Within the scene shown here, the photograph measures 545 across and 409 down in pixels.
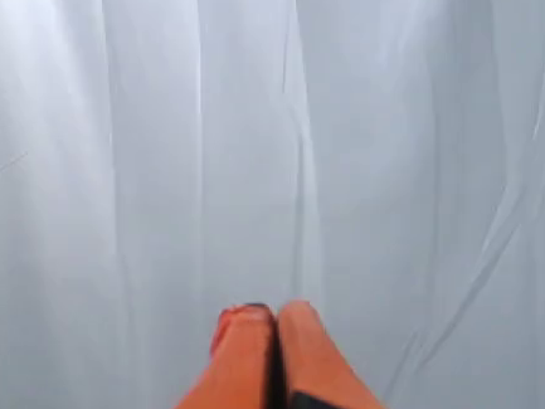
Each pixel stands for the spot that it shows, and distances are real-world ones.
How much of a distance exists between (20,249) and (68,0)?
0.983 ft

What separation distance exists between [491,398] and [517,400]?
1.24 inches

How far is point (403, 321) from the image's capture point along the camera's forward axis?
2.430 feet

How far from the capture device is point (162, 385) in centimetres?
72.7

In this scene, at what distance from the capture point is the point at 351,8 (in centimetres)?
74.5

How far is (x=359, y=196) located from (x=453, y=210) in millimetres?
114

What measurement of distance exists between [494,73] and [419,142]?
12.4 cm

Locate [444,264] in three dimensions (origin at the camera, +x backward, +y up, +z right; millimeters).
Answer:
(-743, -72, 205)

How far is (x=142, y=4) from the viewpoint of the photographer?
736 millimetres

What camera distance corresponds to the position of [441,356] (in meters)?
0.743

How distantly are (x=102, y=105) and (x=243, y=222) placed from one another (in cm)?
21.7

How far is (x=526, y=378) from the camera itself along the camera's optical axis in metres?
0.748

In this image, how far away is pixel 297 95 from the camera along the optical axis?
0.740 metres

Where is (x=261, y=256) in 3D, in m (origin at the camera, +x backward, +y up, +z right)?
(-0.735, -0.061, -0.013)

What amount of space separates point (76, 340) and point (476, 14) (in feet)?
2.011

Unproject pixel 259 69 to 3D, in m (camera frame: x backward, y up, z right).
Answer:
(-0.739, 0.162, -0.015)

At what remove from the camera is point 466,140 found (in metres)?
0.748

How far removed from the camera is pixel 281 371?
99 millimetres
